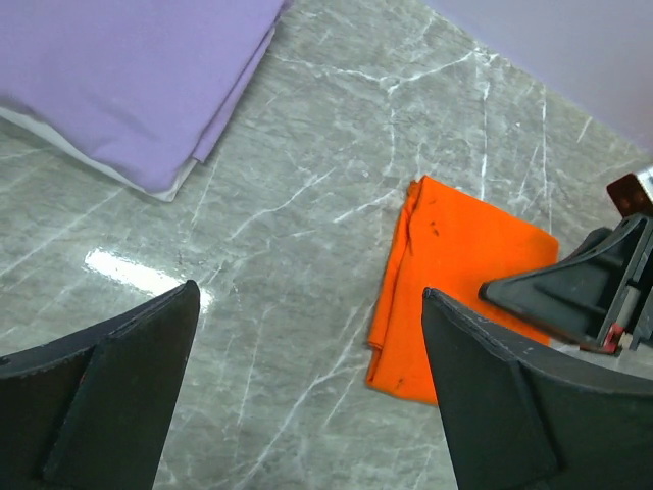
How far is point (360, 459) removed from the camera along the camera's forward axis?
343 millimetres

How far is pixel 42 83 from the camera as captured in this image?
271 mm

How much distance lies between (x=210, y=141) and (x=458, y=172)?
0.28 m

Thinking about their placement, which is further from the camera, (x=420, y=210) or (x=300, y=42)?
(x=300, y=42)

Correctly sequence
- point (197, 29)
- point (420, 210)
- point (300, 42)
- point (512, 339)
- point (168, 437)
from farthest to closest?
point (300, 42), point (420, 210), point (197, 29), point (168, 437), point (512, 339)

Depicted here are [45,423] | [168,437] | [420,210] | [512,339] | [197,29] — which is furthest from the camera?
[420,210]

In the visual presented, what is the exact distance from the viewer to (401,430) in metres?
0.36

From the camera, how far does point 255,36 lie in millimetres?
346

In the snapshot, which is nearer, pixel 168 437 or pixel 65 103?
pixel 65 103

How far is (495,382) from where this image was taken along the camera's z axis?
3.39 inches

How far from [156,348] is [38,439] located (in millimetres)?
45

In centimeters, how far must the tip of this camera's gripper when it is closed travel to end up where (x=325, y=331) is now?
21.8

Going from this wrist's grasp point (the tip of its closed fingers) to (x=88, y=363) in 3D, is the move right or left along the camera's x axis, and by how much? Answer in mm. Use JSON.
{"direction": "left", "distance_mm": 43}

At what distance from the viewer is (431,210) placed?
394 mm

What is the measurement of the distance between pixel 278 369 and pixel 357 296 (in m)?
0.10

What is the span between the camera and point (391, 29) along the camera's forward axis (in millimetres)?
480

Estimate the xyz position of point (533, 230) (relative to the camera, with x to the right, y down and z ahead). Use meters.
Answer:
(0.231, -0.019, 0.441)

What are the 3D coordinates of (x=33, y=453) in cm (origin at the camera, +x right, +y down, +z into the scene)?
(-5.0, 3.5, 6.8)

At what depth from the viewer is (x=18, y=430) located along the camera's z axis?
0.06m

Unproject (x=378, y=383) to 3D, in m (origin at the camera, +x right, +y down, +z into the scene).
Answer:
(0.046, 0.119, 0.349)

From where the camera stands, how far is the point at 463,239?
1.339 feet

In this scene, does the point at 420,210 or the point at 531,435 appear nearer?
the point at 531,435

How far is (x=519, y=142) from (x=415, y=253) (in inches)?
10.07

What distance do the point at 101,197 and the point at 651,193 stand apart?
437 mm

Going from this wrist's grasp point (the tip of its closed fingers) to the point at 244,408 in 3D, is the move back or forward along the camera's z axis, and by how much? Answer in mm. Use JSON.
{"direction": "forward", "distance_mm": 171}

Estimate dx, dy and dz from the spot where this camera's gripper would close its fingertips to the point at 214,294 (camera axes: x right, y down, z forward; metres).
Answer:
(-0.086, 0.021, 0.184)

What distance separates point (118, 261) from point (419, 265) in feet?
0.86
